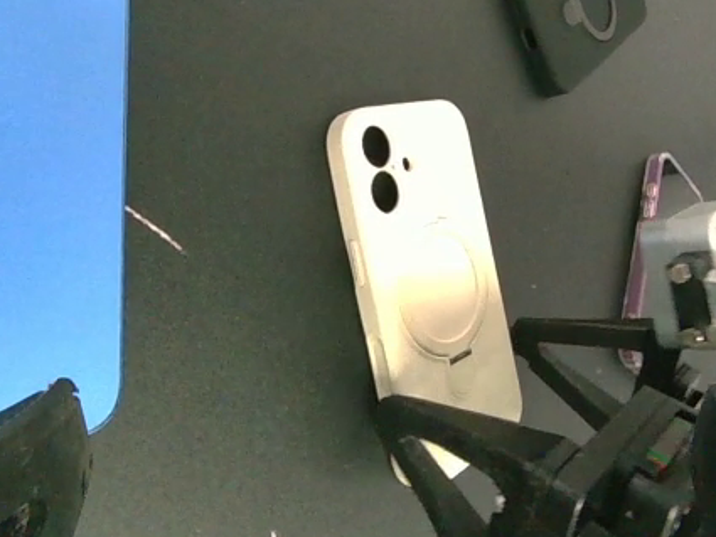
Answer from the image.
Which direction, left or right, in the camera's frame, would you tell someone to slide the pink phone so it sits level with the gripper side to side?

Left

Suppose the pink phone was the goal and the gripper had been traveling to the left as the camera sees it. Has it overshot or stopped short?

Overshot

